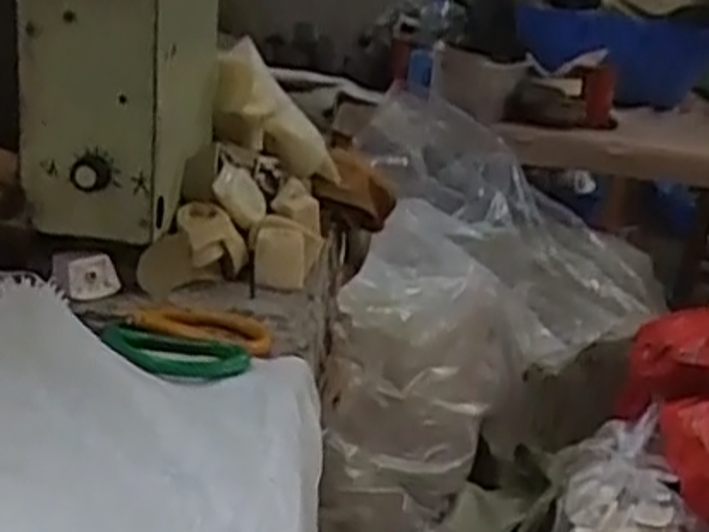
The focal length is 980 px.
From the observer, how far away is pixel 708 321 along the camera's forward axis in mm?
1289

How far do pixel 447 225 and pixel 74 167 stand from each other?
0.692m

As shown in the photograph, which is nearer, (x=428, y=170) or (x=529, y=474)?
(x=529, y=474)

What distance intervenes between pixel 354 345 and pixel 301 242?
393mm

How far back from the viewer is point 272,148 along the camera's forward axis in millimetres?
924

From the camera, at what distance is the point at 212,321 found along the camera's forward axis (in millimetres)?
670

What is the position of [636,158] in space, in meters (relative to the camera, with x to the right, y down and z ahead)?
(0.465, -0.177, 1.637)

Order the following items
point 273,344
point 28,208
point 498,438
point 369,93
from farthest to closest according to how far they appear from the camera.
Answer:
1. point 369,93
2. point 498,438
3. point 28,208
4. point 273,344

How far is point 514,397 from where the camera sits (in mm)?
1324

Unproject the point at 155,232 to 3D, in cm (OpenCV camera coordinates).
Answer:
(-14.6, -2.5, 71.9)

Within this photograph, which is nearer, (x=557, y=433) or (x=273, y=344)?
(x=273, y=344)

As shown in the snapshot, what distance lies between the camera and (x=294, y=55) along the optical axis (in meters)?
1.595

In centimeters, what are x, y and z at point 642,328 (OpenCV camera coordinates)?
(40.5, 8.8, 139.0)

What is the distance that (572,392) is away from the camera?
1.349 metres

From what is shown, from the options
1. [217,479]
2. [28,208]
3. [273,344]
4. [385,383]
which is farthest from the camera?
[385,383]

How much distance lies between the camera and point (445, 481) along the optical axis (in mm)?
1199

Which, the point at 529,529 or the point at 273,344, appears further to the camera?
the point at 529,529

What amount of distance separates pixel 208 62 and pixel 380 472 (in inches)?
21.66

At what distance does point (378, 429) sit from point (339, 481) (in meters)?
0.073

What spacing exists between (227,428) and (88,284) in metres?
0.228

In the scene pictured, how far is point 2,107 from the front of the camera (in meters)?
0.714

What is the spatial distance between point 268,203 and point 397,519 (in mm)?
486

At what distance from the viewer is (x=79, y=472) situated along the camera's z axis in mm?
482
